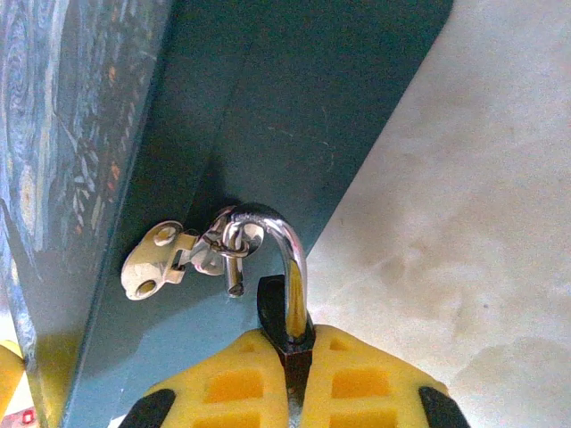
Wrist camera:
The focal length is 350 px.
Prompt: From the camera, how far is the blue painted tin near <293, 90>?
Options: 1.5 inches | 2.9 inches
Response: 2.9 inches

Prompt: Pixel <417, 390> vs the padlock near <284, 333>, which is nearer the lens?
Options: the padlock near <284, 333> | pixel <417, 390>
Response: pixel <417, 390>

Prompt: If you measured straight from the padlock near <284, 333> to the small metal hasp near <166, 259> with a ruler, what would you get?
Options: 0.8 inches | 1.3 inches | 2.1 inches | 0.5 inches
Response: 1.3 inches

